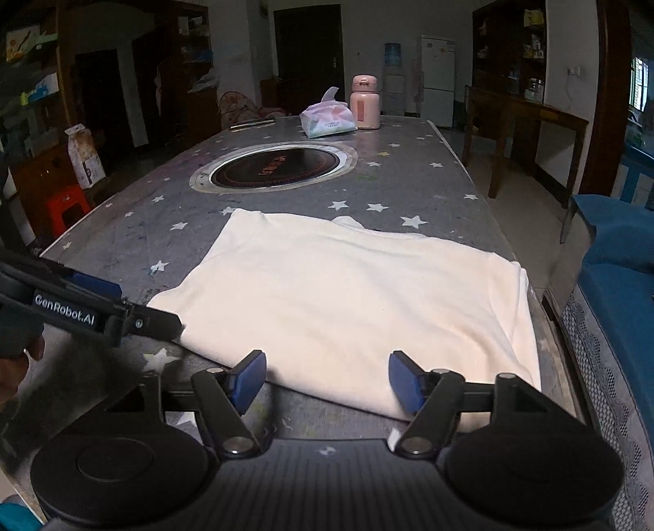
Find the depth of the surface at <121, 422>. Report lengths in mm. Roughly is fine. 54 mm
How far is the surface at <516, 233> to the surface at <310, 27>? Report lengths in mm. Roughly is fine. 4312 mm
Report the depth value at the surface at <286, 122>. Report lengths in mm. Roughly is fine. 894 mm
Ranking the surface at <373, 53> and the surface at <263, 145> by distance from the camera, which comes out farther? the surface at <373, 53>
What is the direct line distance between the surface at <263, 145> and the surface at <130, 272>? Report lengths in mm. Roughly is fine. 496 mm
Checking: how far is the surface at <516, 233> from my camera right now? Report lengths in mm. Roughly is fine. 1569 mm
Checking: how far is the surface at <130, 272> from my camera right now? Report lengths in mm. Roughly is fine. 284 mm
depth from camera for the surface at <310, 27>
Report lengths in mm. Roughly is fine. 3436 mm
